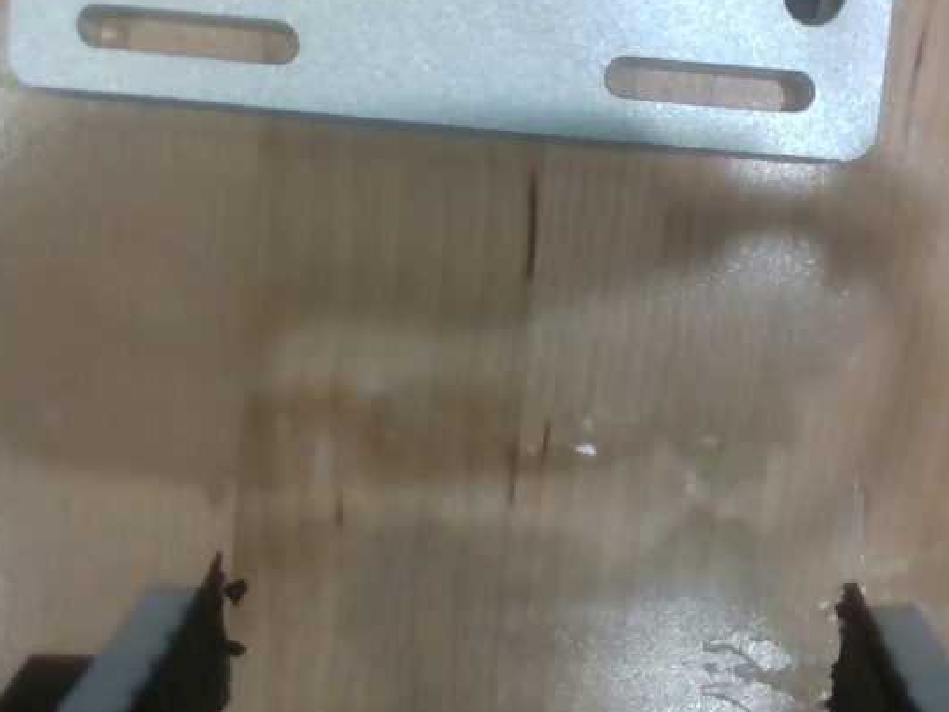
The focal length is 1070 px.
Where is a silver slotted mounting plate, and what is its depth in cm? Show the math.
Pixel: (439, 43)
Endpoints: (6, 39), (888, 39)
Size in pixels = 888 - 6 = 882 px
Actual size ≈ 12.8 cm
Distance = focal length * actual size / size in pixels = 1070 * 12.8 / 882 = 15.5 cm
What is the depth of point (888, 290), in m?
0.172
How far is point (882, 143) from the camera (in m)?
0.168
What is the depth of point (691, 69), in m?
0.164
